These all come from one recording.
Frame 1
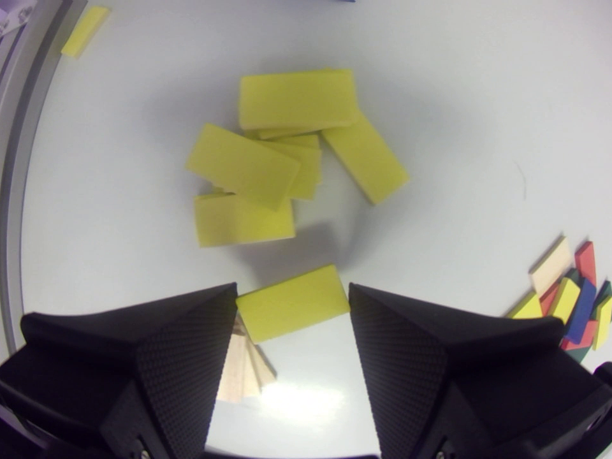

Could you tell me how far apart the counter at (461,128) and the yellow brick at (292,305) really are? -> They're about 0.123 metres apart.
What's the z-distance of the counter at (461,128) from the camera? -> I'd estimate 0.129 metres.
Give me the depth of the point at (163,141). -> It's roughly 0.129 metres from the lens.
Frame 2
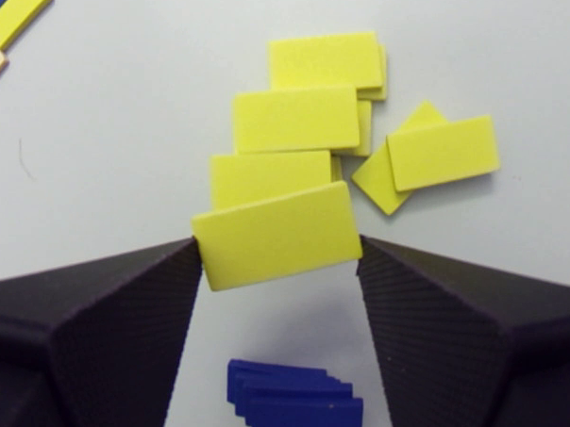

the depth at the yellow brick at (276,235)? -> It's 0.140 metres away.
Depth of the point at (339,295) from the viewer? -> 0.172 metres.
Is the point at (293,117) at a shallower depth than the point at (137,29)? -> Yep.
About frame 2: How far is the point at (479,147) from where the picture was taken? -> Approximately 0.146 metres.
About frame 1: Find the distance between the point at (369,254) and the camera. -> Around 0.132 metres.
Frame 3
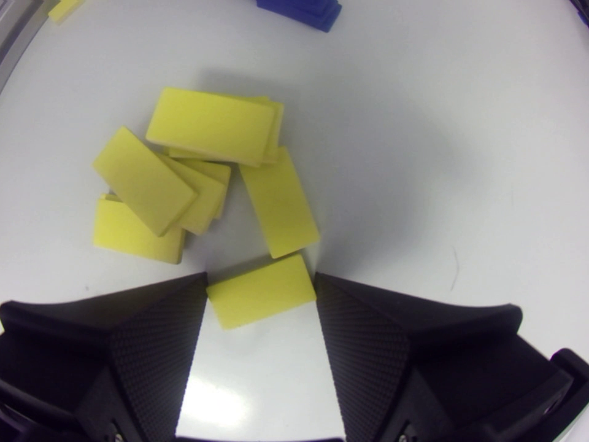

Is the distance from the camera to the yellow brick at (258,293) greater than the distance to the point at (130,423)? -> Yep.
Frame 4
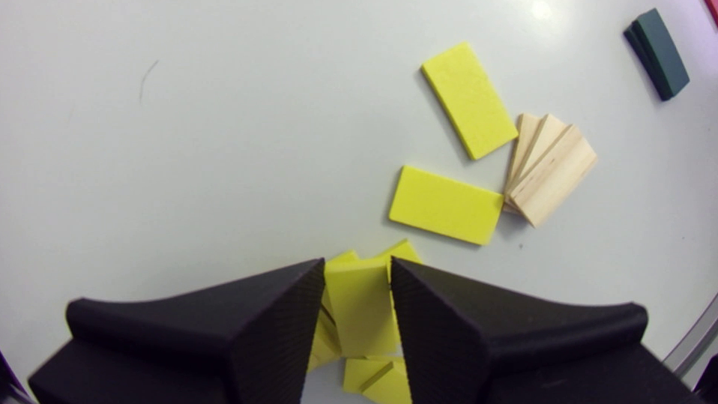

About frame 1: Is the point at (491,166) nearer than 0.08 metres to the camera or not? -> Nope.
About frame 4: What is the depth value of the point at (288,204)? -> About 0.135 metres.
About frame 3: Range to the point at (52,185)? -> Somewhere near 0.105 metres.
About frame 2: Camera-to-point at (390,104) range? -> Roughly 0.159 metres from the viewpoint.
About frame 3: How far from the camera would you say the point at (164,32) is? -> Maybe 0.113 metres.
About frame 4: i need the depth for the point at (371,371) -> I'd say 0.139 metres.
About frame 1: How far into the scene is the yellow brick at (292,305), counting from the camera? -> About 0.131 metres from the camera.
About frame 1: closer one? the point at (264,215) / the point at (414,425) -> I'd say the point at (414,425).
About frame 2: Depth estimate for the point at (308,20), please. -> The camera is 0.158 metres from the point at (308,20).
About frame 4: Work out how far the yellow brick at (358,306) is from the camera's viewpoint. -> The depth is 0.135 metres.
